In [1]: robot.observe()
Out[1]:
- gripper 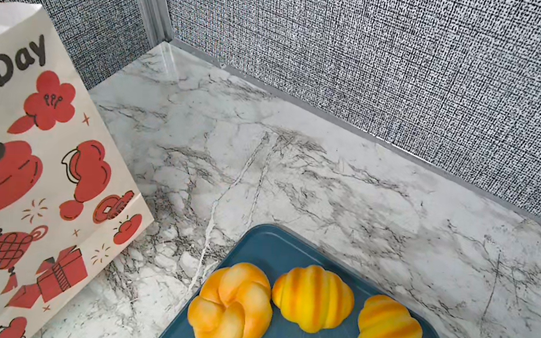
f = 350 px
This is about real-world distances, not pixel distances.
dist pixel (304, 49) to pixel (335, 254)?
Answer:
34.0 cm.
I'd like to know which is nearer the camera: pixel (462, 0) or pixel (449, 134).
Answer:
Pixel (462, 0).
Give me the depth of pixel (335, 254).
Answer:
46.0 cm.
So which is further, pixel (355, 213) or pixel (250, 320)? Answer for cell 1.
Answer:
Pixel (355, 213).
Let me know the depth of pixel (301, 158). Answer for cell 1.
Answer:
56.6 cm.
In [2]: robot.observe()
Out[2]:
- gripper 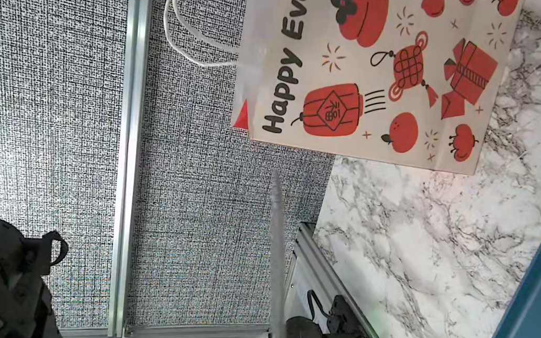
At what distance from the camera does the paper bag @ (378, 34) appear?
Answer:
32.3 cm.
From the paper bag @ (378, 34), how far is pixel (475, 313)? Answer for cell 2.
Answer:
29.0 cm.
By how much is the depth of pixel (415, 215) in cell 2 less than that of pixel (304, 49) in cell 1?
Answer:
15.3 cm.
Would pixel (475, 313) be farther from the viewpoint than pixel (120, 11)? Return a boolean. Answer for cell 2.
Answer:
False
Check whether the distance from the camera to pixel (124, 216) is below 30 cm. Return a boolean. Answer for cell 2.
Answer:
False
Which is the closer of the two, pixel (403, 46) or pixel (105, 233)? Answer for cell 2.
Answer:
Pixel (403, 46).
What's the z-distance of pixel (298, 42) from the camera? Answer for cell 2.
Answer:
30.3 cm.
